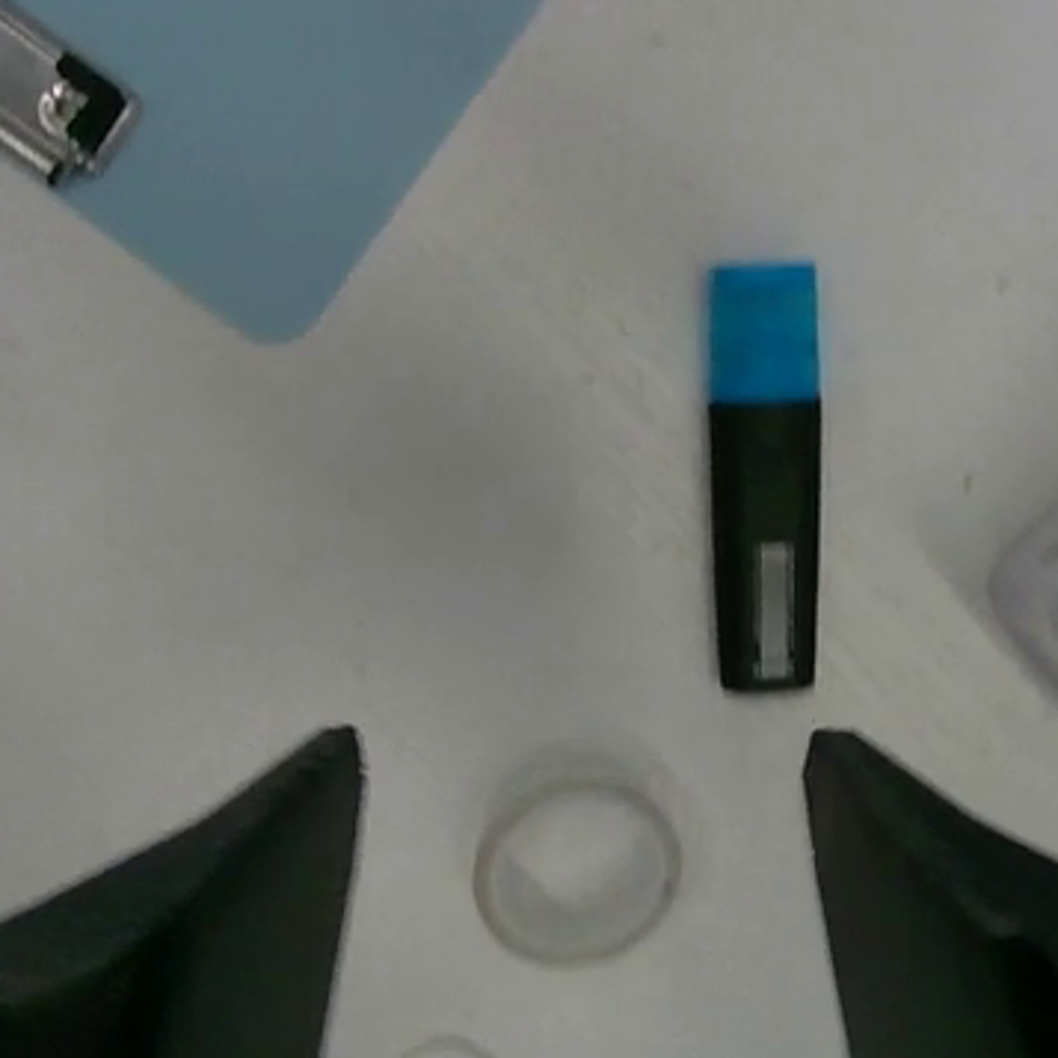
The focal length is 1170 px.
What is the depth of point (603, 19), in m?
0.28
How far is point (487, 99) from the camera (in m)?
0.28
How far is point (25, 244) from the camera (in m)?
0.27
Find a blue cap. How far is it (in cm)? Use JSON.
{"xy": [766, 315], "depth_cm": 27.5}
